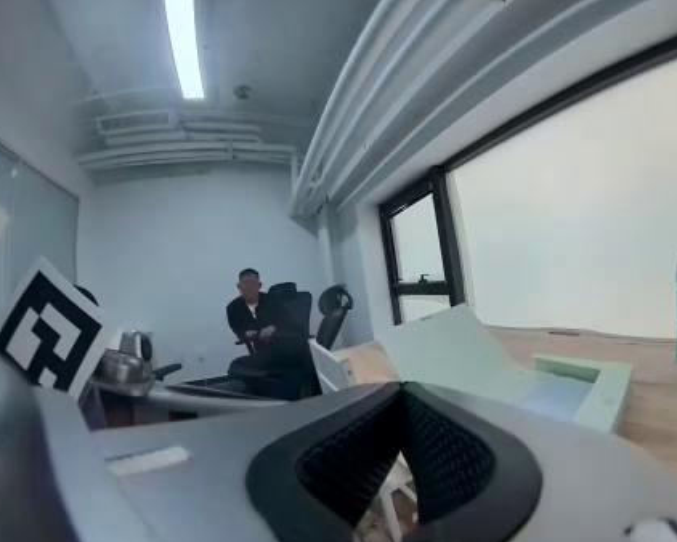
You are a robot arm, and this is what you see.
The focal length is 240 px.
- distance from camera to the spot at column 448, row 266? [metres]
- 1.528 m
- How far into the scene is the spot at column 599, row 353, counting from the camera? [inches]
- 15.5 in
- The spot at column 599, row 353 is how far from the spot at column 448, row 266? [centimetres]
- 116.8 cm
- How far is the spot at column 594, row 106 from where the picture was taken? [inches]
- 20.8 in
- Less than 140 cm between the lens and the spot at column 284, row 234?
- No
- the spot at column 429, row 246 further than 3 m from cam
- No
